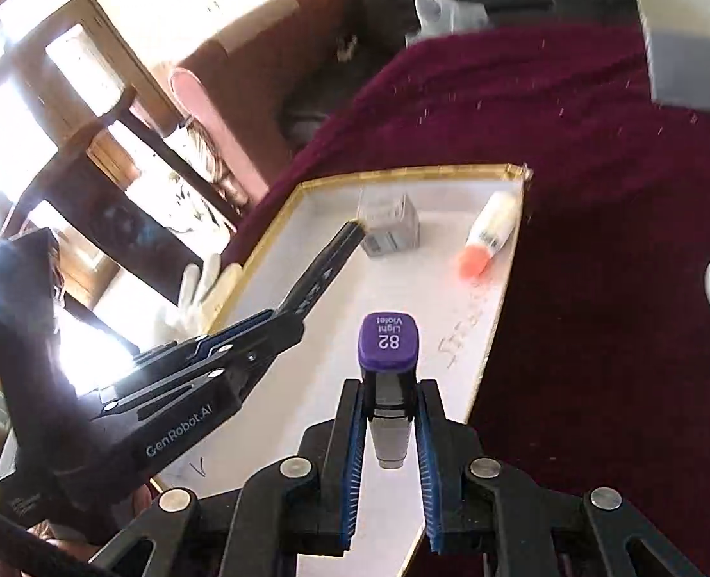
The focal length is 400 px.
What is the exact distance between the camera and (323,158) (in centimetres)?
47.3

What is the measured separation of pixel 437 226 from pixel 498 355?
13.0 centimetres

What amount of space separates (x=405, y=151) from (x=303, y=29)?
4.165 feet

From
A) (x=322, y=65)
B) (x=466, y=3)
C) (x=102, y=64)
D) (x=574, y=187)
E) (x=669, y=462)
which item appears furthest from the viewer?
(x=102, y=64)

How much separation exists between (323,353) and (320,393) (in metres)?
0.034

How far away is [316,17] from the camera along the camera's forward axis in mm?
1331

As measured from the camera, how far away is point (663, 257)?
211 millimetres

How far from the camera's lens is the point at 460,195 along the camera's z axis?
31.0cm

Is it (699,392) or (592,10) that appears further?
(592,10)

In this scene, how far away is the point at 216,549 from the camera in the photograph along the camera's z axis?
0.063 m

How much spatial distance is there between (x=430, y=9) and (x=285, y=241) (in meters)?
1.092

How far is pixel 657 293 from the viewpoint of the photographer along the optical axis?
201 mm

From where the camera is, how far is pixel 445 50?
0.548m

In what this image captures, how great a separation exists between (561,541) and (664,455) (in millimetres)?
158

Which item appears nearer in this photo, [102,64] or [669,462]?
[669,462]

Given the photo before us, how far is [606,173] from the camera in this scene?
0.275 metres

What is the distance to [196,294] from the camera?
1.297 feet

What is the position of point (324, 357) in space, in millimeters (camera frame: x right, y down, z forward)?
(-23, 52, 295)

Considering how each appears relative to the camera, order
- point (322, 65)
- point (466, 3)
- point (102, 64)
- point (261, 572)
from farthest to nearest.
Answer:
point (102, 64)
point (322, 65)
point (466, 3)
point (261, 572)

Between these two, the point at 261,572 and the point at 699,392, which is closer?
the point at 261,572

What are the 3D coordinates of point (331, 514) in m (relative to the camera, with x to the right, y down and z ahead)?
(-0.005, 0.044, 0.068)

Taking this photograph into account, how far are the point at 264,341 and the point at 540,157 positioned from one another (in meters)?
0.287

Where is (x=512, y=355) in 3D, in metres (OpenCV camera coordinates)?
(0.097, 0.042, 0.230)
